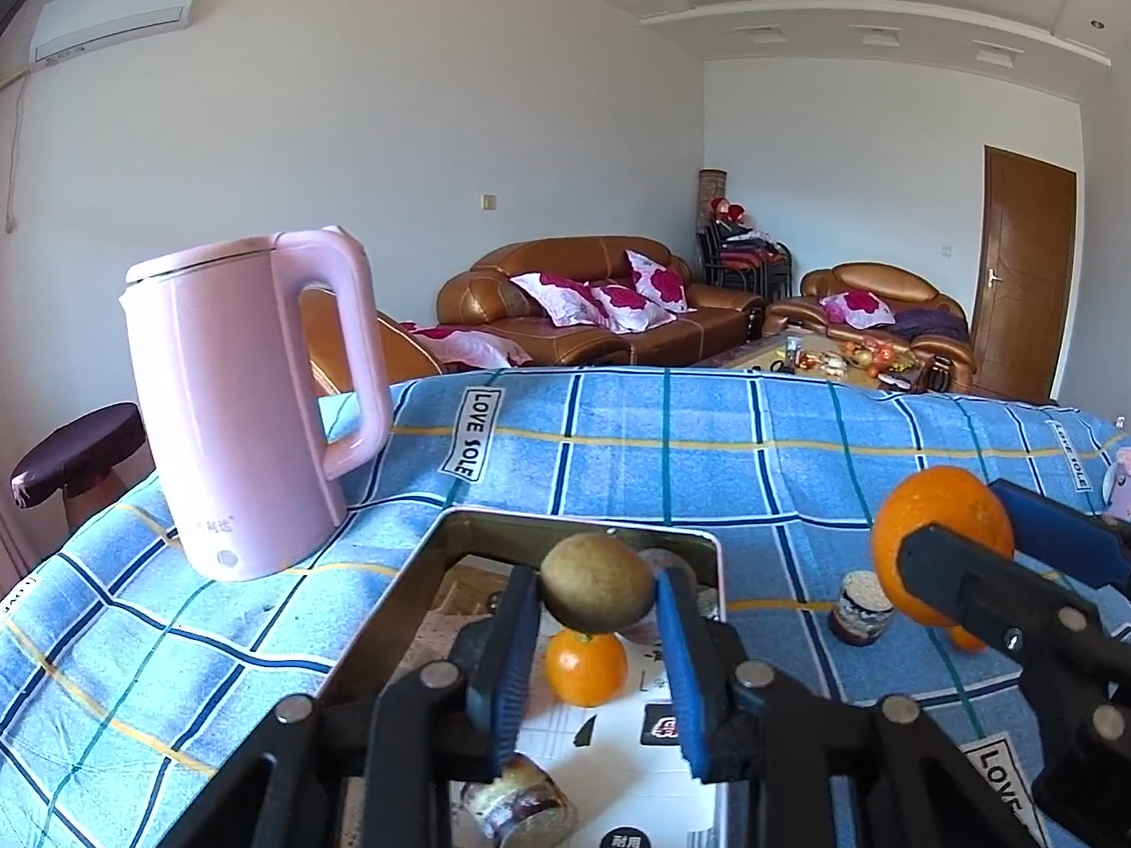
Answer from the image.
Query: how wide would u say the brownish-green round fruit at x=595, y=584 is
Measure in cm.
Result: 2.8
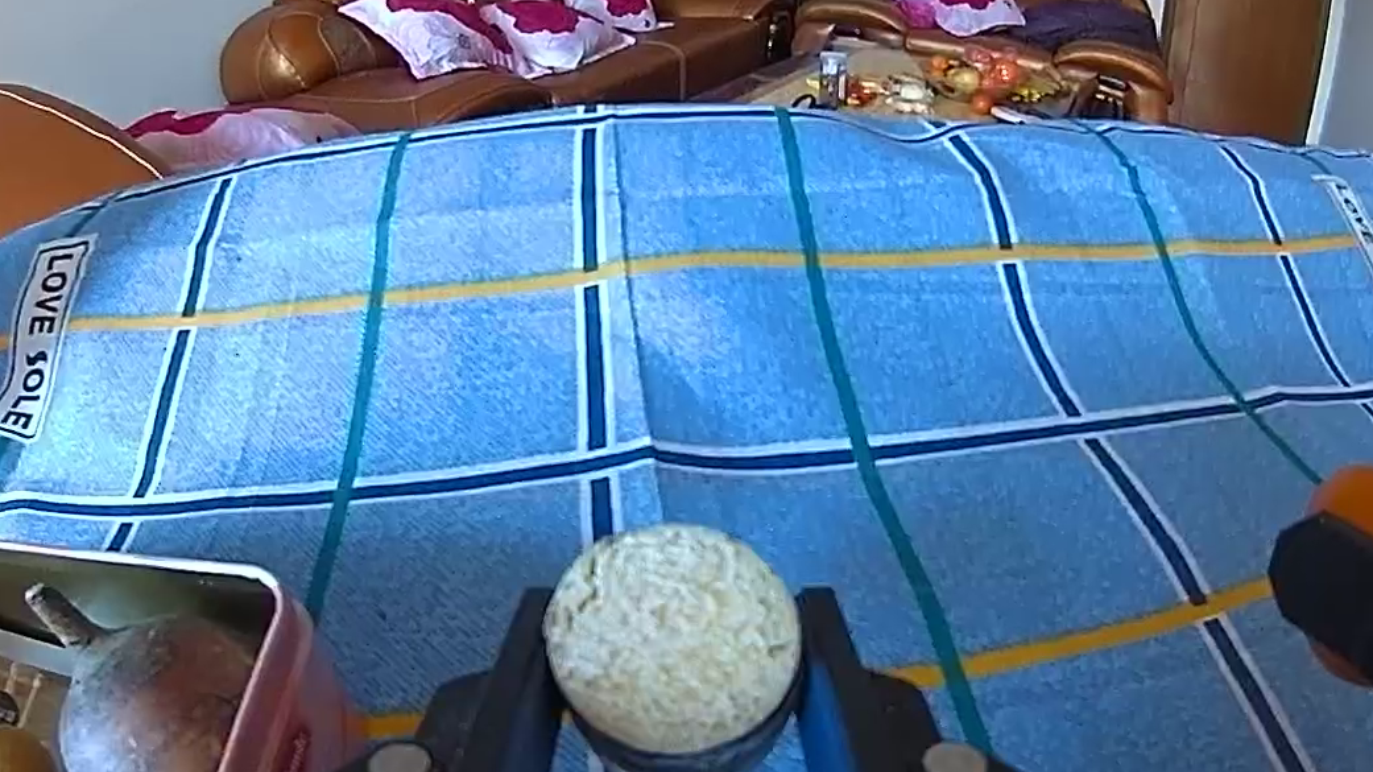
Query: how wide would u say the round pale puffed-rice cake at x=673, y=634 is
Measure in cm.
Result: 3.3
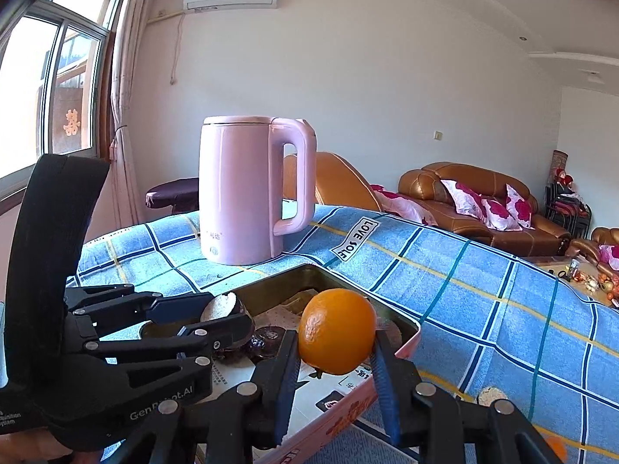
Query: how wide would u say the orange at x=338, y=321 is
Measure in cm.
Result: 3.2
